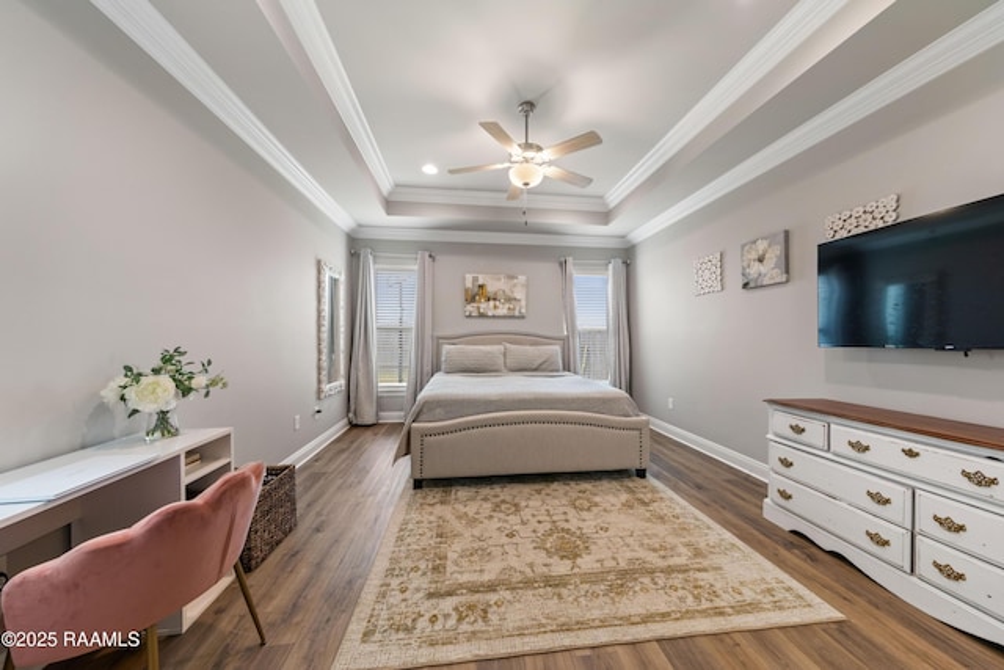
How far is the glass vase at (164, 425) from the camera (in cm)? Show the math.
Edges: (144, 434), (180, 428)
Physical span ~ 15.9 cm
Span in pixels = sqrt((180 - 144)**2 + (434 - 428)**2) = 36 px
Focal length ~ 360 px
Distance from the camera = focal length * physical span / span in pixels = 360 * 15.9 / 36 = 159.0 cm
